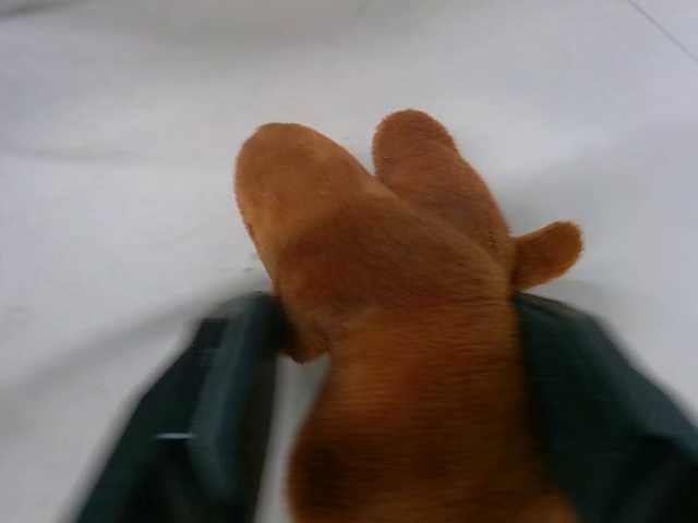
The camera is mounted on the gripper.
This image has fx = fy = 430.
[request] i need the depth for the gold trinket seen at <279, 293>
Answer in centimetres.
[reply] The camera can't see the gold trinket from here.
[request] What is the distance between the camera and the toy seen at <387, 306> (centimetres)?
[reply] Roughly 7.9cm.
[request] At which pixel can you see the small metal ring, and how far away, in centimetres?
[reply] No small metal ring in view, so I can't say.
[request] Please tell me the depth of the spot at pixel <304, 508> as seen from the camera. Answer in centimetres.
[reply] Roughly 7.2cm.
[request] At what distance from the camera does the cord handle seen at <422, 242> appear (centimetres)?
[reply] I can't find the cord handle in this picture.
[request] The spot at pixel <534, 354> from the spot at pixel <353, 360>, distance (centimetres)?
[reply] Roughly 3.3cm.
